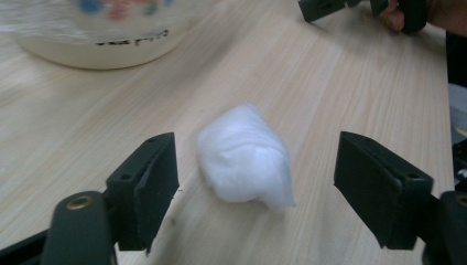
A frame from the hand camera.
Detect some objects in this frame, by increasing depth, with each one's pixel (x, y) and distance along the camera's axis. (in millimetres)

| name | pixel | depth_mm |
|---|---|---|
| clear plastic bag | [66, 21] | 105 |
| white plastic bag bundle | [240, 156] | 114 |

